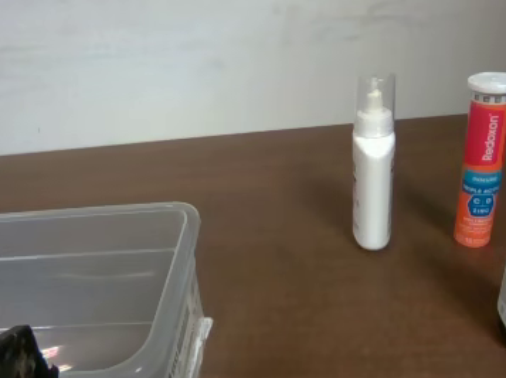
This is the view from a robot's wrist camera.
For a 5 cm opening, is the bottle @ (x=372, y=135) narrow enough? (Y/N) Y
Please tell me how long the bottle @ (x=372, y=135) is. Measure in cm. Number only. 13.9
